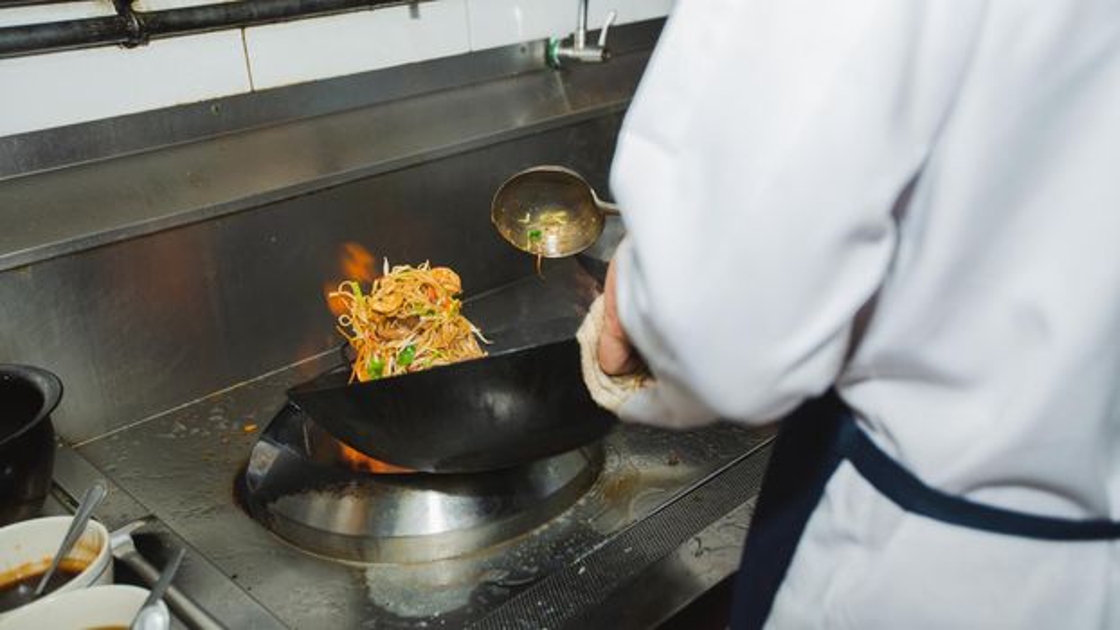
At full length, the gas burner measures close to 0.34 m.
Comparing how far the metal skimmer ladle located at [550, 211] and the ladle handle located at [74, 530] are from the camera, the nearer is the ladle handle.
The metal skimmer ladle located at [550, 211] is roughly 0.15 m across.
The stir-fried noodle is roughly 0.15 m across.
